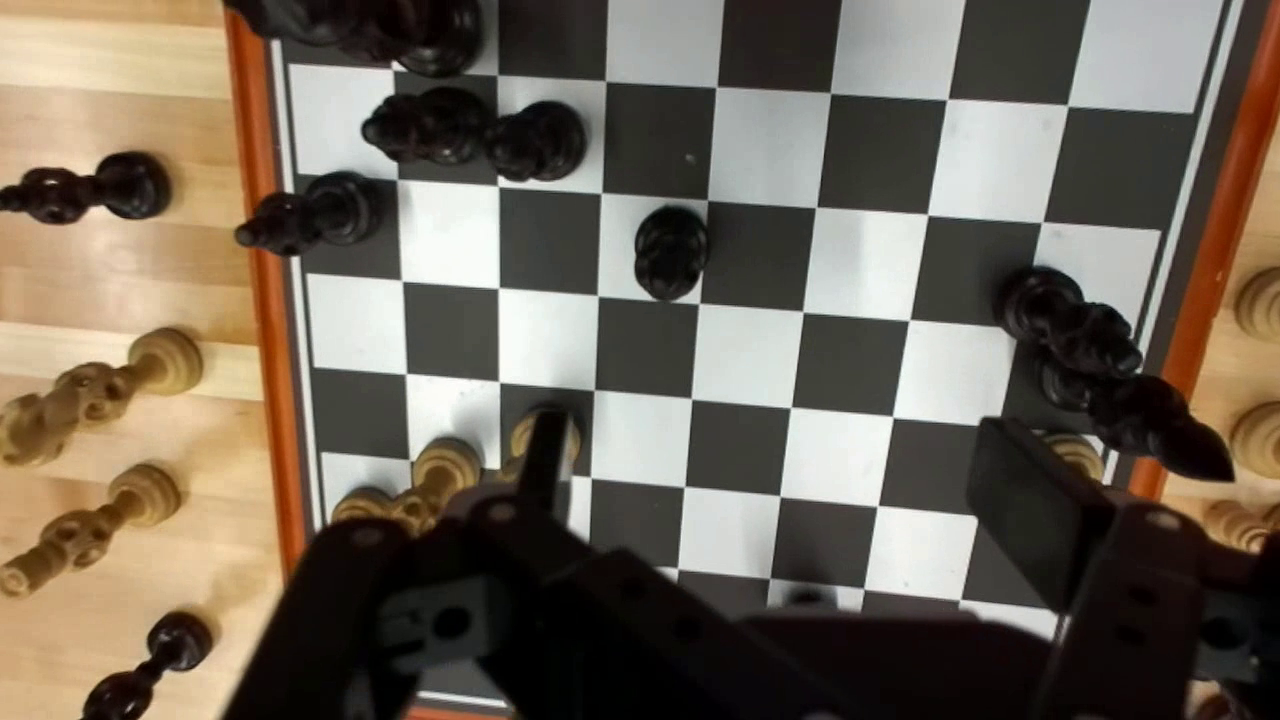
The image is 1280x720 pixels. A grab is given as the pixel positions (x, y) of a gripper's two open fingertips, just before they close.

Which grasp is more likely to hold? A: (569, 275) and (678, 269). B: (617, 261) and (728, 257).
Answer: B

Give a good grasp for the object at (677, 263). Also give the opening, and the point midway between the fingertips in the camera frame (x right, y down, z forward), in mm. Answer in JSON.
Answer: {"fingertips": [[613, 234], [730, 278]], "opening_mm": 44, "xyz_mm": [10, -36, 256]}

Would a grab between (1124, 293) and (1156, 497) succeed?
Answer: Yes

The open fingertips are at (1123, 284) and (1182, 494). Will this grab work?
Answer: Yes

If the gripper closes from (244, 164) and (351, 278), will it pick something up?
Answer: Yes

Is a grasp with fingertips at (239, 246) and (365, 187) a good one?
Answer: Yes

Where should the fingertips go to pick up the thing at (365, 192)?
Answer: [[290, 298], [317, 139]]

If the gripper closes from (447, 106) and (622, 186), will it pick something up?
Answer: No

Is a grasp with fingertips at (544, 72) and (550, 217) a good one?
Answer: Yes

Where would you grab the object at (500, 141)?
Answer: [[478, 151], [593, 134]]

